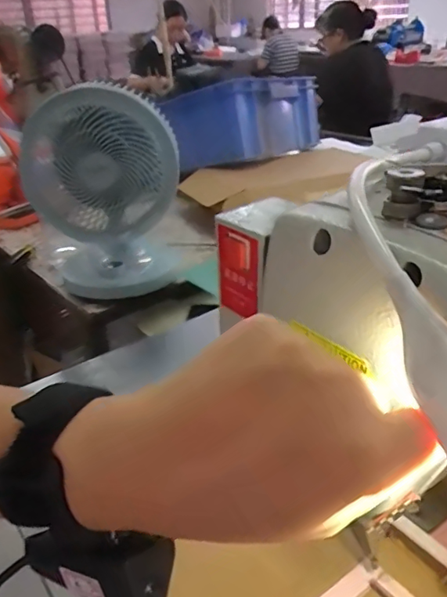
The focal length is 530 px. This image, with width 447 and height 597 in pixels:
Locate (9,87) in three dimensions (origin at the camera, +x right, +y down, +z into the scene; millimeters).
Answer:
(-805, -794, 1969)

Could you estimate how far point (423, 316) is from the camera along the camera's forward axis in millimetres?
199

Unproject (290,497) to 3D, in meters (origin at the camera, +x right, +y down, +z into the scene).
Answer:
(0.022, 0.067, 0.180)

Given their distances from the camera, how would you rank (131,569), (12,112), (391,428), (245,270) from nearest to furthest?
(391,428) → (131,569) → (245,270) → (12,112)

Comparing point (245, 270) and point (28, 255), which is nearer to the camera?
point (245, 270)

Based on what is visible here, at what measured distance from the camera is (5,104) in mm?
1989

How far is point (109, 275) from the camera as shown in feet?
2.68

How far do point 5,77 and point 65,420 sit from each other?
206.1 cm

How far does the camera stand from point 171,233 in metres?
1.07

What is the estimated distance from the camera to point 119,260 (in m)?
0.84

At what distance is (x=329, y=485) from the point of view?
0.18 meters

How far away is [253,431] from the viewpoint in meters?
0.18

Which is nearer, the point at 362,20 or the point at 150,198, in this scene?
the point at 150,198

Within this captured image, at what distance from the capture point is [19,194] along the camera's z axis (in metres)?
1.23

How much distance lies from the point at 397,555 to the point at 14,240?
954 millimetres

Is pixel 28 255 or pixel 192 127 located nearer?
pixel 28 255

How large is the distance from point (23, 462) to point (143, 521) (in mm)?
55

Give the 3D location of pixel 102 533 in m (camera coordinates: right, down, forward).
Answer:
(-0.049, 0.096, 0.216)

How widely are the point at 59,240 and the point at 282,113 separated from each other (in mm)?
594

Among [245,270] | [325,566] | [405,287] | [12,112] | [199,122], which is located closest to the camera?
[405,287]

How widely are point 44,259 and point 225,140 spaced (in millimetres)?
480

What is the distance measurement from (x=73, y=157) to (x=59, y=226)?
0.13 metres

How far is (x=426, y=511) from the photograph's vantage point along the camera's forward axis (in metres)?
0.41
